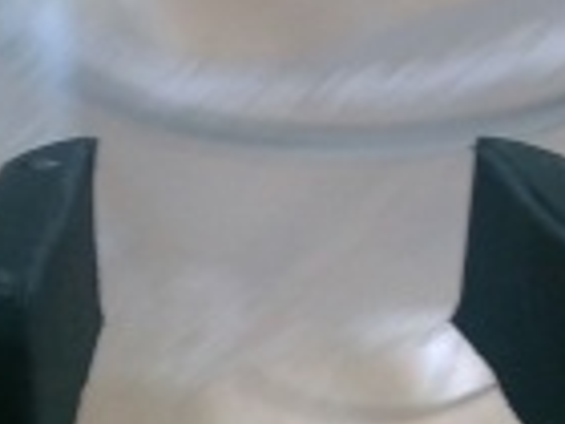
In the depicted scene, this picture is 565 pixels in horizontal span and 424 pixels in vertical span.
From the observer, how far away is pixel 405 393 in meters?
0.264

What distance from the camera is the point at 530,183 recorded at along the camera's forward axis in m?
0.089

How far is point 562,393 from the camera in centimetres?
8.2

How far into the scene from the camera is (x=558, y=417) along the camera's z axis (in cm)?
8.3

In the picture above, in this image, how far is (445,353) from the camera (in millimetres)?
269

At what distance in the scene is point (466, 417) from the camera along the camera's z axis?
260mm

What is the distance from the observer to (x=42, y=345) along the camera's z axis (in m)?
0.073

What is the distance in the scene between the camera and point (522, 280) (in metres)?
0.088
